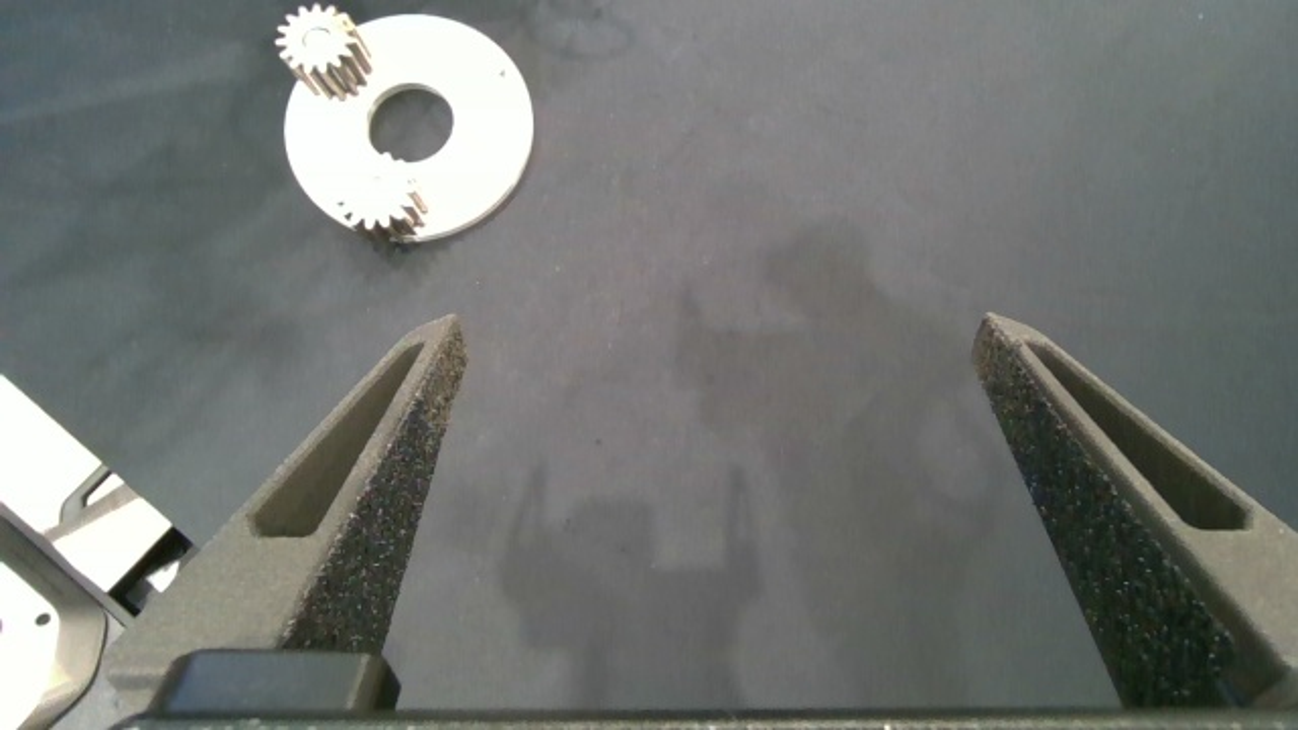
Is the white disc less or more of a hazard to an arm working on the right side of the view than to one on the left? Less
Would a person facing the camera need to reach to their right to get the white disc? Yes
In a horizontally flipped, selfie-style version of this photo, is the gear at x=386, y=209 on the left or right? Right
